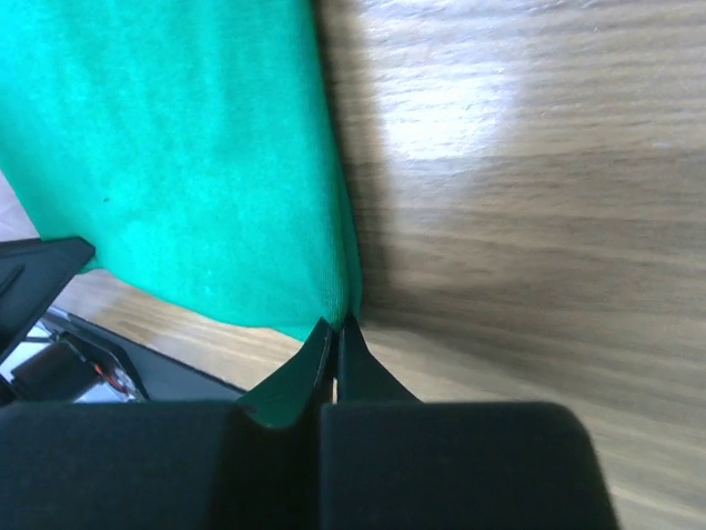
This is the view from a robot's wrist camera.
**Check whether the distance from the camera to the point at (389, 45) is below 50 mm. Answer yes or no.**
No

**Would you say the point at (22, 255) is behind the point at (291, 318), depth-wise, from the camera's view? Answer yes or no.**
Yes

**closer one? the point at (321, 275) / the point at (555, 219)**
The point at (555, 219)

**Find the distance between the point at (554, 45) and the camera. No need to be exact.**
78 mm

